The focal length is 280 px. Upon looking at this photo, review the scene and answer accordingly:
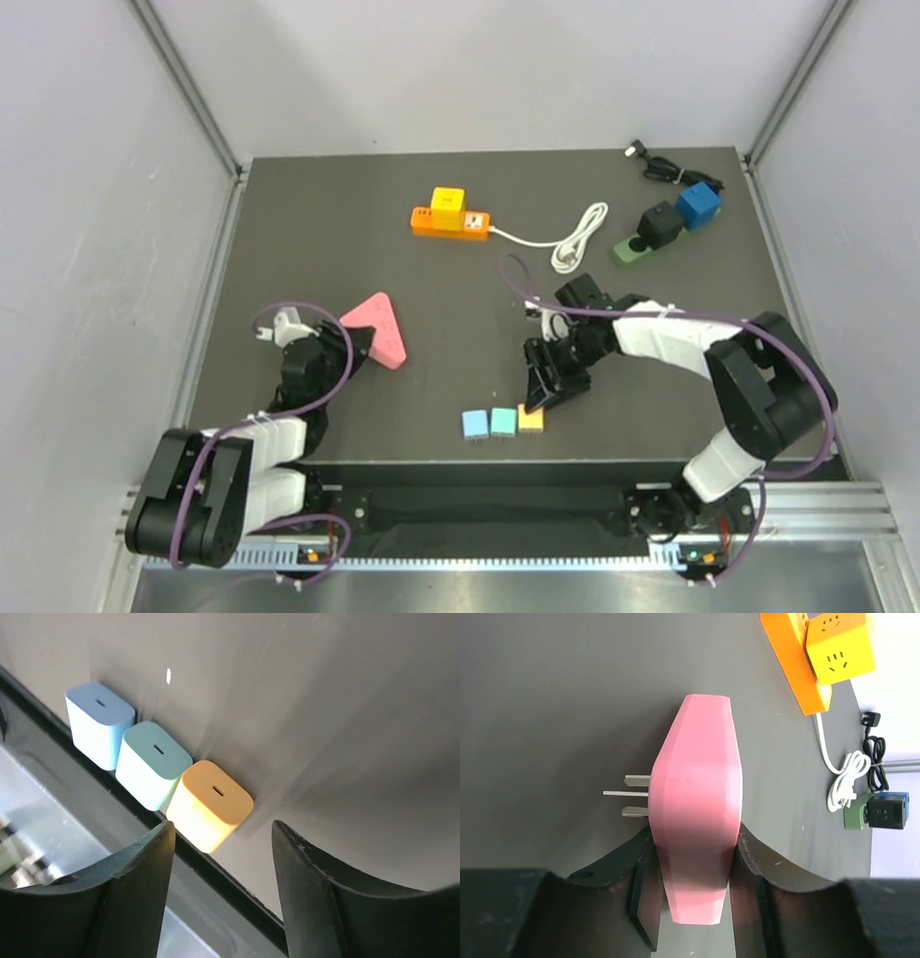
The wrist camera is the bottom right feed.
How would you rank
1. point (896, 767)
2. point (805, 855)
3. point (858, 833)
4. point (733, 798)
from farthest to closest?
point (896, 767) → point (858, 833) → point (805, 855) → point (733, 798)

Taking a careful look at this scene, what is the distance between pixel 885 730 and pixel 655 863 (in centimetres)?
84.1

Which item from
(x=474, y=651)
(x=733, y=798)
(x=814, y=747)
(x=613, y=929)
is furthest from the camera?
(x=814, y=747)

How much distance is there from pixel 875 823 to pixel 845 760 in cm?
15.5

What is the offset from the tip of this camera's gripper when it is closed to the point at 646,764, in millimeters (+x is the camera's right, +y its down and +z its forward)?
(-31, -33, 32)

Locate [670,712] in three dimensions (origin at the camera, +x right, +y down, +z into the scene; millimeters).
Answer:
(-17, -52, 198)

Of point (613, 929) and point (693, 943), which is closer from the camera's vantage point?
point (613, 929)

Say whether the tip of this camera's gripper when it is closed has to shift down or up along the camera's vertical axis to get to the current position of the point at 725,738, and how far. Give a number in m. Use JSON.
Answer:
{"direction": "up", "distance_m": 0.039}

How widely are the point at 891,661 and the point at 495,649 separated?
67.6 cm

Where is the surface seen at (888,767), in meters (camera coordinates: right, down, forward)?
(0.608, -0.056, 0.865)

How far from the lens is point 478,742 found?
11.5 cm

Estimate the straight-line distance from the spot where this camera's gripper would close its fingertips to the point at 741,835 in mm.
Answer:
42

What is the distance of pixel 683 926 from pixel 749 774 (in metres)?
0.149

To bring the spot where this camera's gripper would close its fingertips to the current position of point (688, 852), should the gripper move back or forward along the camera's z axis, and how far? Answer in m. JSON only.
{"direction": "back", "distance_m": 0.043}

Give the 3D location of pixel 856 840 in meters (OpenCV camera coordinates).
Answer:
(0.368, 0.123, 0.630)

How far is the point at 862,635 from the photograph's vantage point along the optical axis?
0.901ft

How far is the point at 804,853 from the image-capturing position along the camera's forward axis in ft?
1.273

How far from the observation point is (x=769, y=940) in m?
0.065

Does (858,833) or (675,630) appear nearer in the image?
(675,630)

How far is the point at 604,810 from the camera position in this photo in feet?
0.518

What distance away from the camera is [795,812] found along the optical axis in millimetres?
364

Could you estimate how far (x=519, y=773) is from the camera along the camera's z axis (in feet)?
0.413

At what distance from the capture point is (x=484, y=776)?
0.116 metres

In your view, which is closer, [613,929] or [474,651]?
[613,929]

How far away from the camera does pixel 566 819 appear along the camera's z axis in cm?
14.2

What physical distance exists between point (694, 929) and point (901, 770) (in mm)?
907
